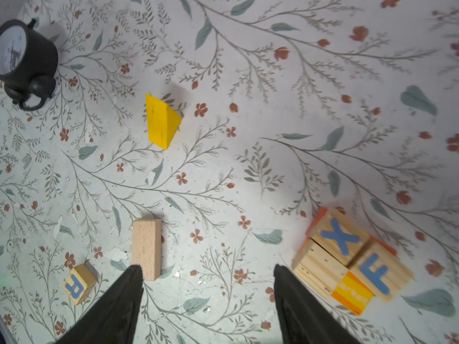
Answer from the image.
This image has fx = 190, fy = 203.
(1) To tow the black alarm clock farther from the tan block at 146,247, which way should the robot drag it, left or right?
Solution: left
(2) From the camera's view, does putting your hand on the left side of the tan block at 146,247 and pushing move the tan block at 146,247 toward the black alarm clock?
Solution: no
